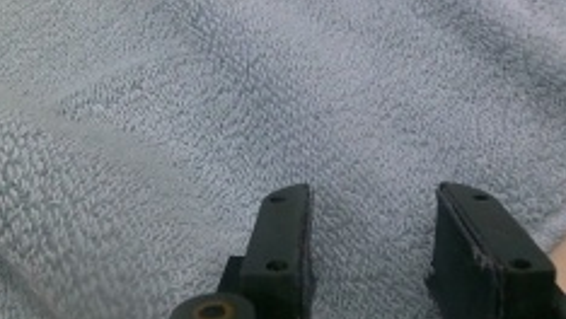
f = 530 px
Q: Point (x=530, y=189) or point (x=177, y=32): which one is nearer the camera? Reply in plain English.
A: Of point (x=530, y=189) and point (x=177, y=32), the lower depth value goes to point (x=530, y=189).
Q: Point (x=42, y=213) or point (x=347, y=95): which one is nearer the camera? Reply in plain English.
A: Of point (x=42, y=213) and point (x=347, y=95), the lower depth value goes to point (x=42, y=213).
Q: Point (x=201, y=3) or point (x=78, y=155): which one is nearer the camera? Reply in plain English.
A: Of point (x=201, y=3) and point (x=78, y=155), the lower depth value goes to point (x=78, y=155).
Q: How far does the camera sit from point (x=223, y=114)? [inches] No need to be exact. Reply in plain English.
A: The range from the camera to point (x=223, y=114) is 6 in.
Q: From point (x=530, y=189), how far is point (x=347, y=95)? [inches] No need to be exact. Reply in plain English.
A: Point (x=347, y=95) lies at a distance from point (x=530, y=189) of about 2 in.
